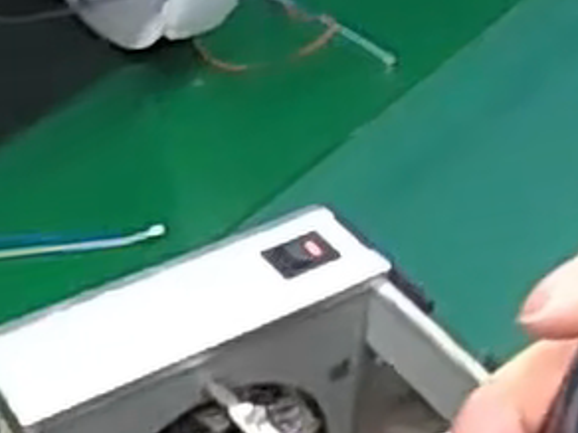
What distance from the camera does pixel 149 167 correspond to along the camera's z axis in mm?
815

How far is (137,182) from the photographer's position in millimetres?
814

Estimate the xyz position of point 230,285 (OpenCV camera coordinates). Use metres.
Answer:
(-0.017, 0.020, 0.436)

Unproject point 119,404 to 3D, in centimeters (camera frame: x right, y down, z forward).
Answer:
(-4.6, 5.1, 41.2)

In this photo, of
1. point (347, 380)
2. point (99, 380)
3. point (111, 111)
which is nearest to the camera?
point (99, 380)

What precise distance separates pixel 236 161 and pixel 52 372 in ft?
1.40

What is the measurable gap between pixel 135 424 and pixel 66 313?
0.04 meters

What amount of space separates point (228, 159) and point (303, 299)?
0.39 m

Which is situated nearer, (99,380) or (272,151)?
(99,380)

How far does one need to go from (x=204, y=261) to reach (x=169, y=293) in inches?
0.69

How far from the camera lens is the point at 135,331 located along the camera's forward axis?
1.379ft

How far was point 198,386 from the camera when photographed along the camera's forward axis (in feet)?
1.41

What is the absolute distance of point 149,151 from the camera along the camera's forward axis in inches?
32.13

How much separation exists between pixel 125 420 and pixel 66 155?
40.8 cm

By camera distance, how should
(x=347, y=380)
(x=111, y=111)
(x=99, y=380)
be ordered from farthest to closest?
(x=111, y=111) → (x=347, y=380) → (x=99, y=380)

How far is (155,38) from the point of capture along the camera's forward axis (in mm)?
810

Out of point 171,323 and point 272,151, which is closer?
point 171,323

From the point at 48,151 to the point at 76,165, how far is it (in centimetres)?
1.6

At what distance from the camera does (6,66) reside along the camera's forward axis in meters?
1.67

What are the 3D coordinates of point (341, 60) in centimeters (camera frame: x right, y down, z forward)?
(2.9, -8.6, 82.7)

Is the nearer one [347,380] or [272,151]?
[347,380]

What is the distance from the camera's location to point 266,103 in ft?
2.71

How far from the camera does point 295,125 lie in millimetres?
829
